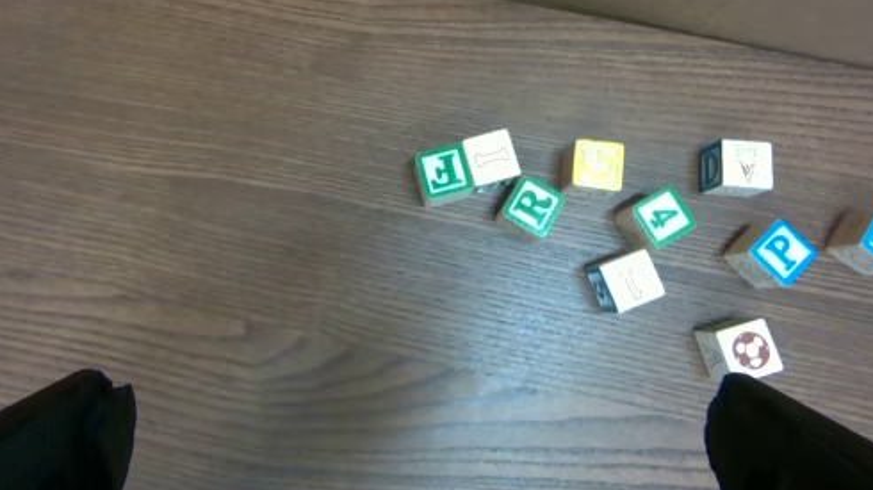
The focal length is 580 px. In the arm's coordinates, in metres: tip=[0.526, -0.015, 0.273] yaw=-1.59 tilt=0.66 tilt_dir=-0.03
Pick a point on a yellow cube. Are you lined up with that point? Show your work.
Yellow cube: at (594, 157)
Going straight down, the gripper lands at: (392, 345)
Offset right in the picture ≈ 0.123 m
Offset up in the picture ≈ 0.115 m
Picture right, in the arm's axes = (cos(yaw), sin(yaw)) = (cos(-1.59), sin(-1.59)) = (-0.019, -1.000)
Picture up, in the arm's axes = (-sin(yaw), cos(yaw)) = (1.000, -0.019)
Move = offset right * picture right + offset up * picture up = 0.123 * (-0.019, -1.000) + 0.115 * (1.000, -0.019) = (0.113, -0.125) m
Goal = tip + move = (0.526, -0.015) + (0.113, -0.125) = (0.639, -0.140) m
Distance to move = sqrt(0.113^2 + (-0.125)^2) = 0.169 m
Lined up (within 0.02 m)? 0.169 >= 0.02, so no
